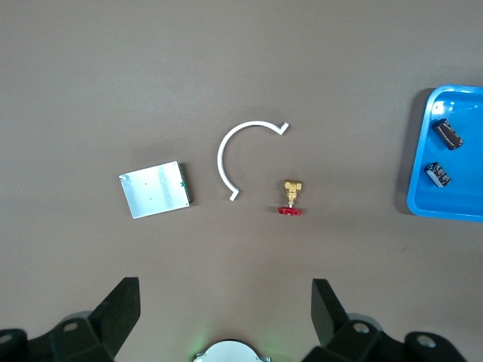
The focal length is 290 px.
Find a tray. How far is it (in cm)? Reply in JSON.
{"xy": [458, 103], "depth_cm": 58.8}
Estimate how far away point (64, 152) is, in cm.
64.8
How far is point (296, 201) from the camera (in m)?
0.645
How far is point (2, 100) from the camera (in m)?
0.631
